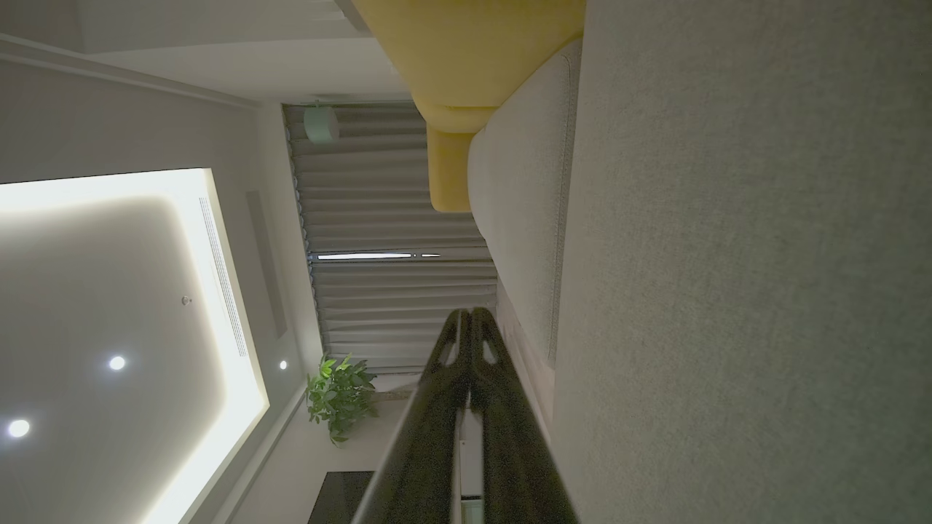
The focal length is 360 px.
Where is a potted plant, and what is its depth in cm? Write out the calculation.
Pixel: (338, 394)
Endpoints: (310, 417), (368, 372)
Apparent size = √((368 − 310)² + (417 − 372)²) = 73 px
Real size ≈ 65.8 cm
Distance = focal length × real size ÷ apparent size = 360 × 65.8 ÷ 73 = 324.5 cm
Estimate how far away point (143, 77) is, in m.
1.951
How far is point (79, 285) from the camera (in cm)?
181.1
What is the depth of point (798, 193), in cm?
12.2
